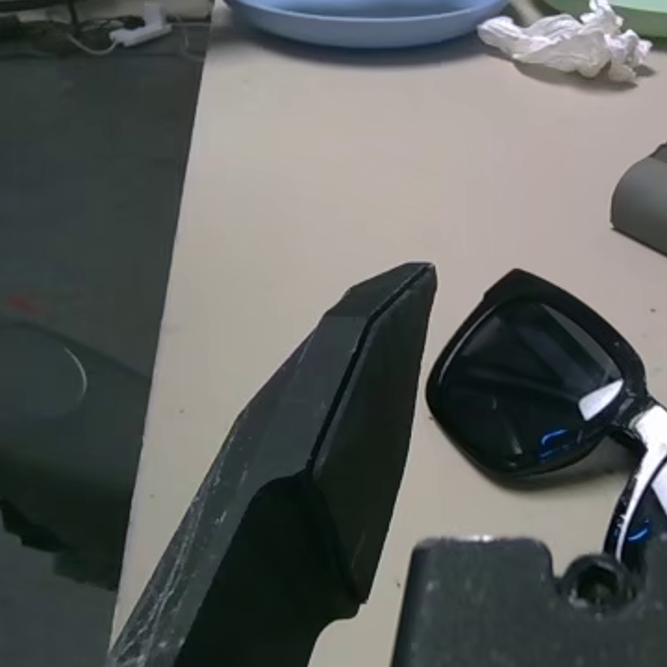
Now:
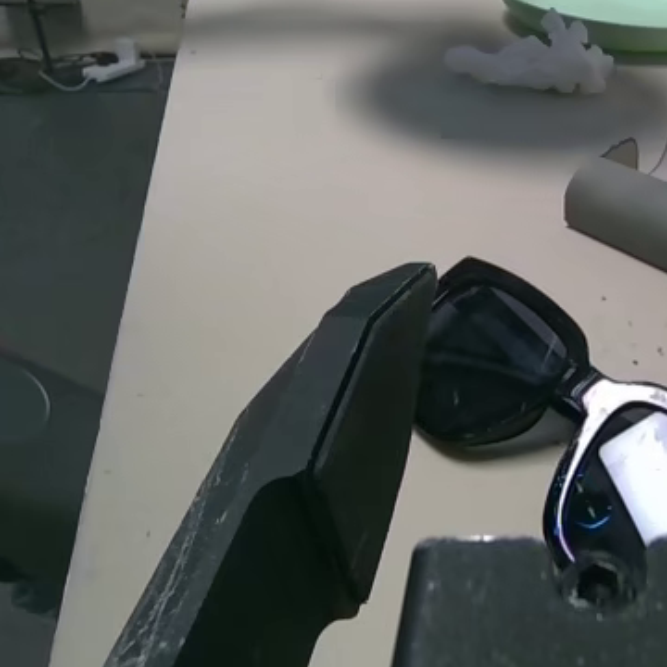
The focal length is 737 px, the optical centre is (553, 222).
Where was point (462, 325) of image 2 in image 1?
[511, 343]
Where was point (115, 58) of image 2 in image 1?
[142, 22]
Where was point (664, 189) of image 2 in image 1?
out of view
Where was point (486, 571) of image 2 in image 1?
on the gripper
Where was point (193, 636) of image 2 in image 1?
on the gripper
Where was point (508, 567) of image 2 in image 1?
on the gripper
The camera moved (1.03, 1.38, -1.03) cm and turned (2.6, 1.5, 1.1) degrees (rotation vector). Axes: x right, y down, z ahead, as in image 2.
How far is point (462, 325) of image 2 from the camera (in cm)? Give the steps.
Match in image 1: (511, 343)
Lens distortion: small
With the camera's turn undone = (511, 343) rotated by (-2.6, -1.5, -1.1) degrees = (494, 379)
Shift in y = 379 - 325 = 54 px
Pixels from centre = 379 - 222 = 157 px
Depth = (focal length * move down - pixels from centre * move ahead) / shift = (737 * 1.38 - 157 * (-1.03)) / 54 = (1017.06 - (-161.71)) / 54 = 1178.77 / 54 = 21.8 cm
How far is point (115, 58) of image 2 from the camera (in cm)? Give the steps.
Match in image 1: (142, 22)
Lens distortion: small
With the camera's turn undone = (142, 22) rotated by (-2.6, -1.5, -1.1) degrees = (118, 63)
Shift in y = 63 - 58 = 5 px, too small to triangulate
Estimated depth: about 213.1 cm
